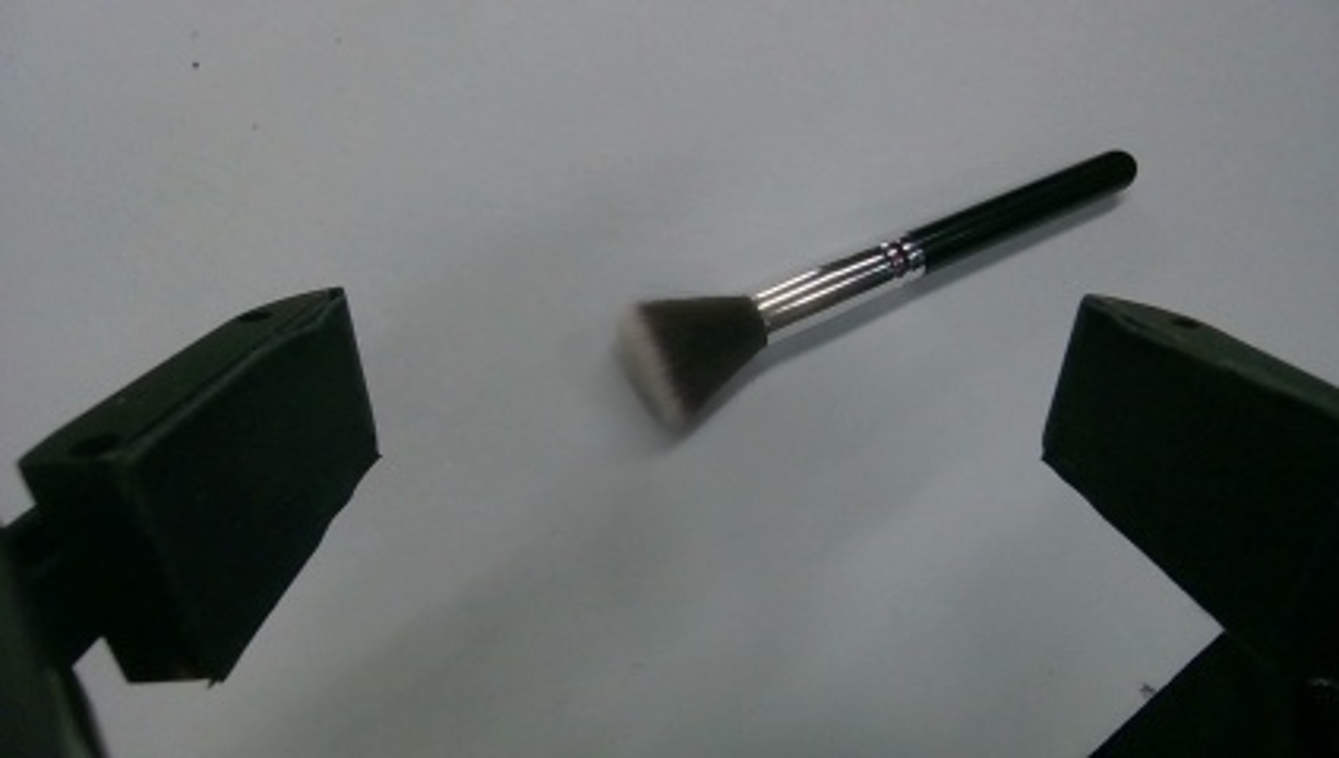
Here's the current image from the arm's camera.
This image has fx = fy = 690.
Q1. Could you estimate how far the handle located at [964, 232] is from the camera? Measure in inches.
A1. 6.8 inches

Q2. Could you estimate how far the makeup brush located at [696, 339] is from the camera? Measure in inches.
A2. 6.0 inches

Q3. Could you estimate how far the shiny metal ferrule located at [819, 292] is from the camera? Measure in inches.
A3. 6.5 inches

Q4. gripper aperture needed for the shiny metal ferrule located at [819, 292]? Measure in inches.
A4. 0.5 inches

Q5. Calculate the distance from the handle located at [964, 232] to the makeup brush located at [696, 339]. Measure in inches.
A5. 3.1 inches

